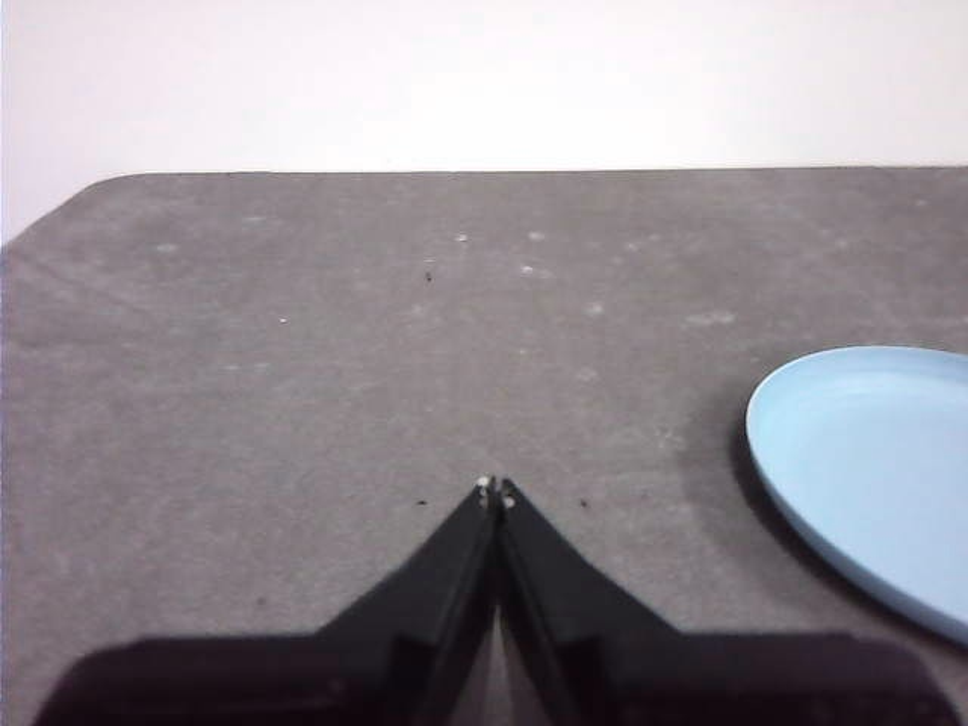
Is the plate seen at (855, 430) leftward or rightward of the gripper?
Right.
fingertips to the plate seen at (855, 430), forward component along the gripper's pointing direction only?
20.6 cm.
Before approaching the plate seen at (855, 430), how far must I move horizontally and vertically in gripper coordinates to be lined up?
Right 18.5 cm, down 8.4 cm.
